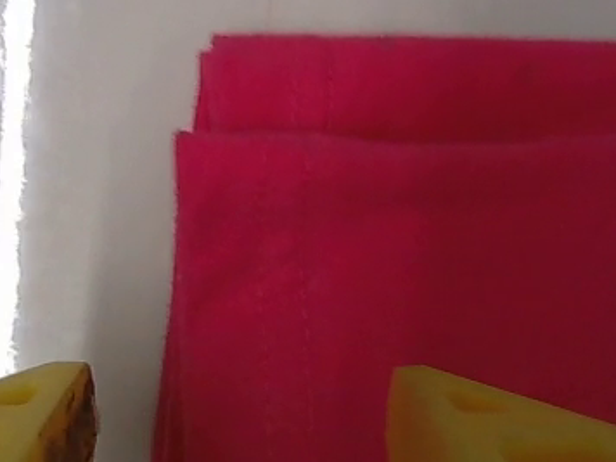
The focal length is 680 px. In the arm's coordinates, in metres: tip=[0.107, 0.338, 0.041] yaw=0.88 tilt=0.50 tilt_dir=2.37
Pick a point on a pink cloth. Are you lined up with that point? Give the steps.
Pink cloth: at (564, 237)
Going straight down, the gripper lands at: (234, 347)
Offset right in the picture ≈ 0.059 m
Offset up in the picture ≈ 0.019 m
Picture right, in the arm's axes = (cos(yaw), sin(yaw)) = (cos(0.88), sin(0.88)) = (0.637, 0.771)
Picture up, in the arm's axes = (-sin(yaw), cos(yaw)) = (-0.771, 0.637)
Move = offset right × picture right + offset up × picture up = 0.059 × (0.637, 0.771) + 0.019 × (-0.771, 0.637) = (0.023, 0.058) m
Target = tip + move = (0.107, 0.338) + (0.023, 0.058) = (0.130, 0.396) m
Length of the move = √(0.023² + 0.058²) = 0.062 m
Lined up (within 0.02 m)? 0.062 ≥ 0.02, so no
